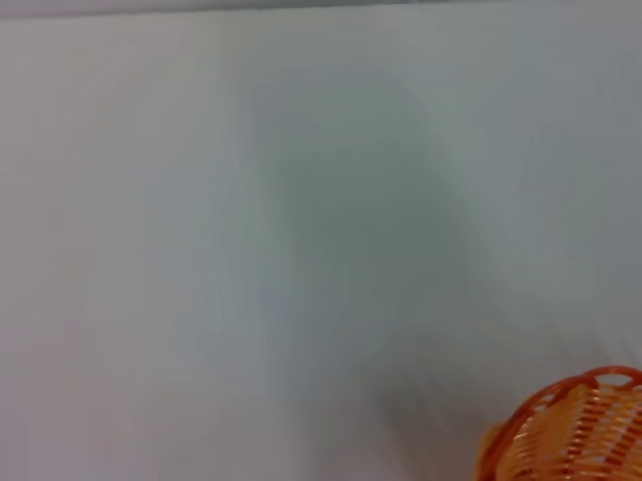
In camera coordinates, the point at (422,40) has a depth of 38 cm.
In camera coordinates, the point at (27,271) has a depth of 24 cm.
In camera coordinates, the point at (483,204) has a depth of 34 cm.
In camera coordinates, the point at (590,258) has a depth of 35 cm.
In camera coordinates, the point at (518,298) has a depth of 32 cm.
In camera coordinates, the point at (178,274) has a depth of 26 cm.
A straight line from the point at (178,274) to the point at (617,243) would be 25 cm long.
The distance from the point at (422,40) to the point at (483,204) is 12 cm.
